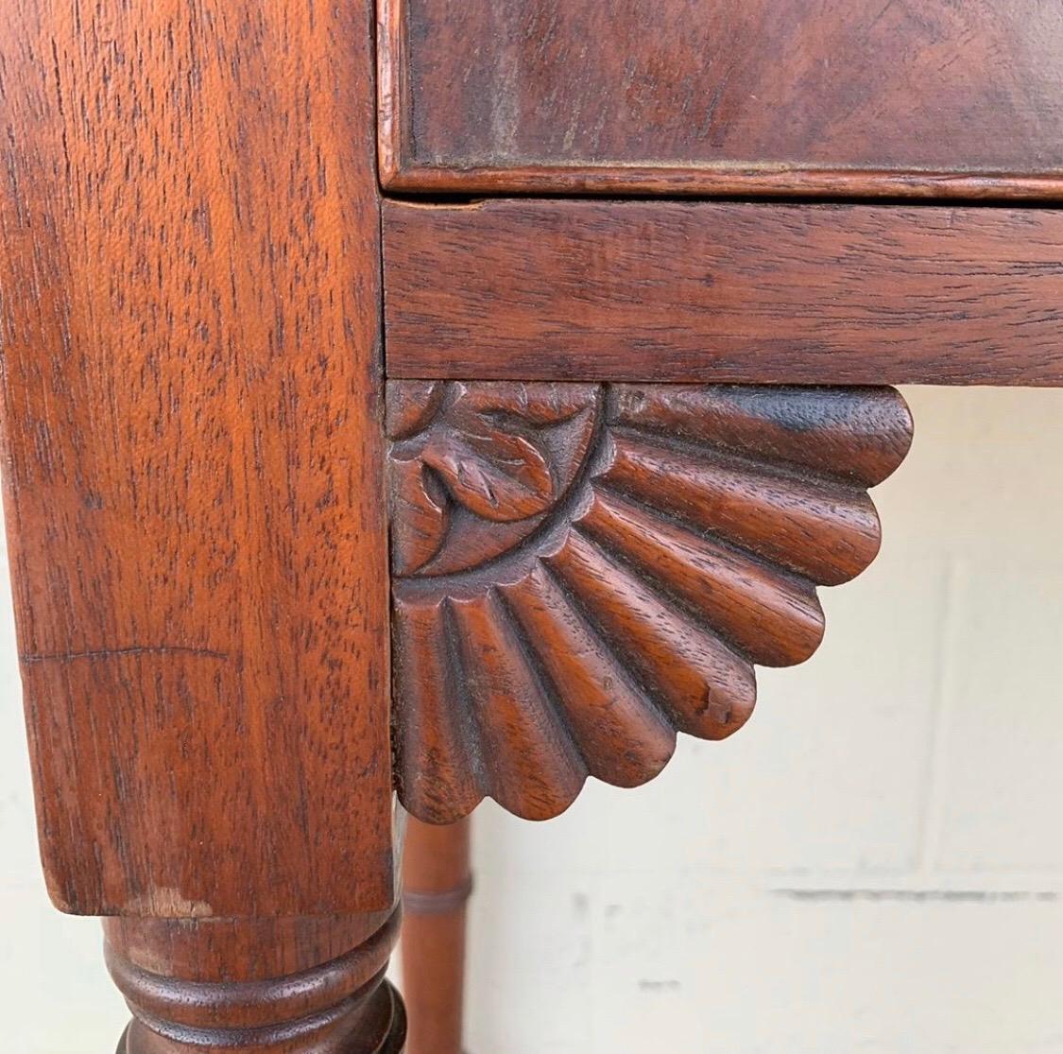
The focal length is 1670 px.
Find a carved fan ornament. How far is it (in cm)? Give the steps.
Location: (609, 568)
Endpoints: (397, 696), (902, 402)
Apparent size = √((902 - 397)² + (696 - 402)²) = 584 px
Real size ≈ 8.7 cm
Depth = focal length × real size / apparent size = 1670 × 8.7 / 584 = 24.9 cm
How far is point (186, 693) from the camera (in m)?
0.245
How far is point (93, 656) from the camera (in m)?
0.243
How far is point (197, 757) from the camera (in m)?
0.247
